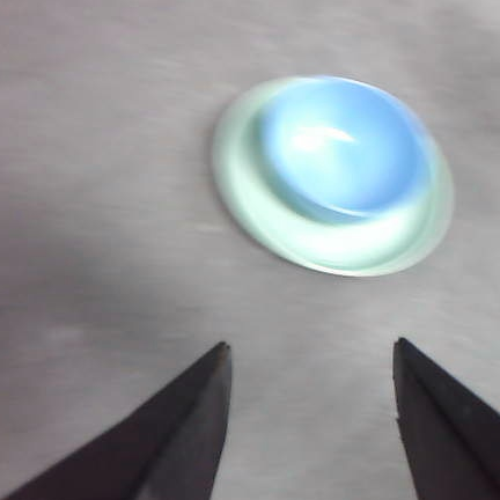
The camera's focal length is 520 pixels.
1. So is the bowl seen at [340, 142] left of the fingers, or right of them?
Right
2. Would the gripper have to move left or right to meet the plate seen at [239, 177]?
Left
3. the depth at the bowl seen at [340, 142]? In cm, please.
48.6 cm
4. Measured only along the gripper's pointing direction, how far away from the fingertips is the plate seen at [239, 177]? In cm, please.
31.2 cm
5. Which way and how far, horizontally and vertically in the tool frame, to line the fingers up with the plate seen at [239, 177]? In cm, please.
Left by 6.3 cm / down by 3.9 cm
